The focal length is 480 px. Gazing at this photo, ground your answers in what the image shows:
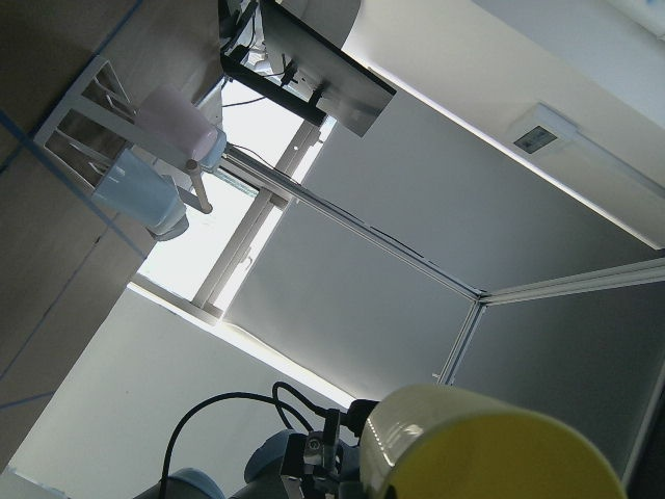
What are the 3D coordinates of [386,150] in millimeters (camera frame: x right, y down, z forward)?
(302, -582, 2756)

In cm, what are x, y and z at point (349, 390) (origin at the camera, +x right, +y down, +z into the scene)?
(8.6, 71.2, 249.3)

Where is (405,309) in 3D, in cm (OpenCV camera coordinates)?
(39.0, 30.6, 259.5)

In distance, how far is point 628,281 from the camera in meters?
0.92

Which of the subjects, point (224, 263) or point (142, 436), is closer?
point (142, 436)

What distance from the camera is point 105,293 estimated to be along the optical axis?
1147 mm

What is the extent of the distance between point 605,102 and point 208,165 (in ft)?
7.03

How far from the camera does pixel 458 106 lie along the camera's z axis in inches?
107.81

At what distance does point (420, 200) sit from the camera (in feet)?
9.04

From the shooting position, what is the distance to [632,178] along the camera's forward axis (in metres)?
2.51

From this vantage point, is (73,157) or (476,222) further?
(476,222)

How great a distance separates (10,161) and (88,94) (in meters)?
0.13

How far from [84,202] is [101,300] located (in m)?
0.44

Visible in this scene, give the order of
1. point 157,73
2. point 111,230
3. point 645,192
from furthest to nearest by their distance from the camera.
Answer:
point 645,192, point 111,230, point 157,73

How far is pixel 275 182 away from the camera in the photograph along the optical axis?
1.40m

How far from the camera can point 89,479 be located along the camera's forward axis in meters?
2.23

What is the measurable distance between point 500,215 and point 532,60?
0.91m

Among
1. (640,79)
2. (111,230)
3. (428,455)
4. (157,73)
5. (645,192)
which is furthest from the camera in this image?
(645,192)

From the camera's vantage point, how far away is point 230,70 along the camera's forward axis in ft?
3.84

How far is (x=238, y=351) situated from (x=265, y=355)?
14.1 cm

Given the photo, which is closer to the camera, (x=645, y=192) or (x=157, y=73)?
(x=157, y=73)

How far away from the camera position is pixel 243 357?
2396 millimetres

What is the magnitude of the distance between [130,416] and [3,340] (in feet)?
5.57
